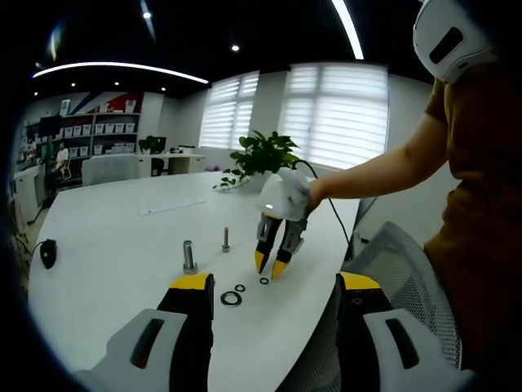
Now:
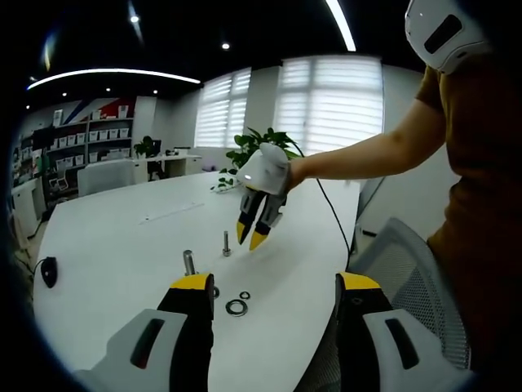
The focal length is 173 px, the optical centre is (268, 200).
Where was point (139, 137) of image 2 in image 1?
[144, 133]
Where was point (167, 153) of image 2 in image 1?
[171, 151]
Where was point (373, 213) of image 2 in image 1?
[370, 219]
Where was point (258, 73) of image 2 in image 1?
[266, 76]
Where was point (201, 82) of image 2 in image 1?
[208, 83]
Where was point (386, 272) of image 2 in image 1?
[380, 274]
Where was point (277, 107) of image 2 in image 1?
[283, 112]
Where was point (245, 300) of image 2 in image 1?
[240, 293]
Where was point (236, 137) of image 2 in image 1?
[241, 139]
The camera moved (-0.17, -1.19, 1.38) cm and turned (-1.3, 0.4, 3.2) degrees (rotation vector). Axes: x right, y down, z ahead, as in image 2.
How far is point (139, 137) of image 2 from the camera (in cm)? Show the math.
Same point in image 1: (144, 133)
Lens distortion: too large to triangulate
Depth by eye ≈ 323.3 cm
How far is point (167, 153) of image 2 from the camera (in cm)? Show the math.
Same point in image 1: (171, 151)
Lens distortion: too large to triangulate
Depth by eye ≈ 288.1 cm
